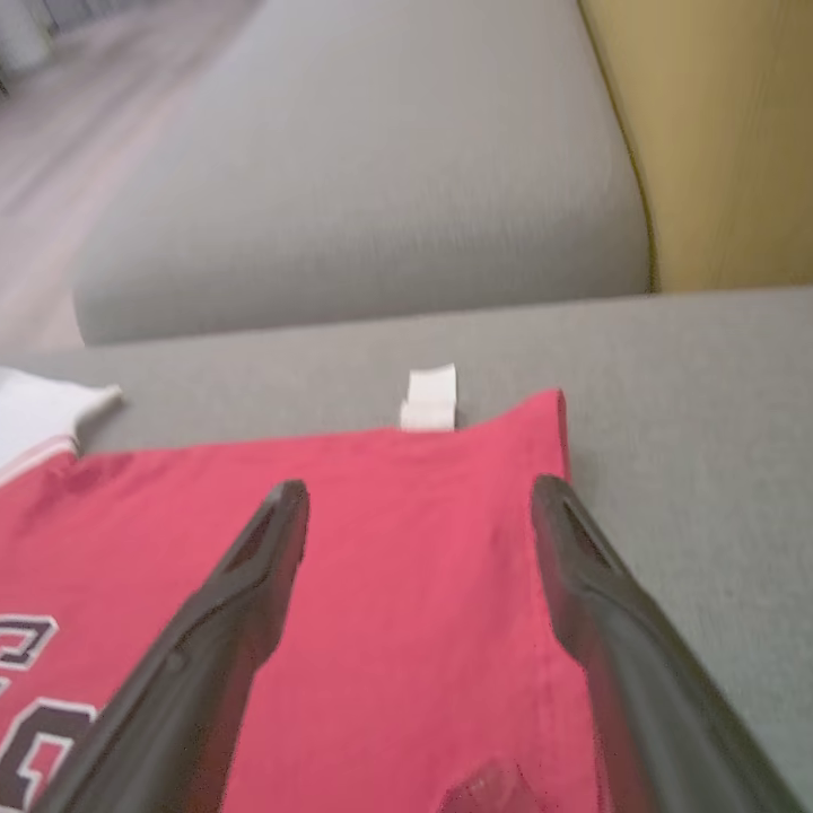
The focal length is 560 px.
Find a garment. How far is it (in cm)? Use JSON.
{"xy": [10, 557], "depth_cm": 26.9}
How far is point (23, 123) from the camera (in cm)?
209.7
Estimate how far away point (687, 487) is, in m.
0.226
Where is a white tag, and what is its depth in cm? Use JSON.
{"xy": [427, 410], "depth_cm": 27.1}
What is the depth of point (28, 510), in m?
0.282
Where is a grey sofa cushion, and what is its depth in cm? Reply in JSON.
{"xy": [387, 176], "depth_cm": 48.5}
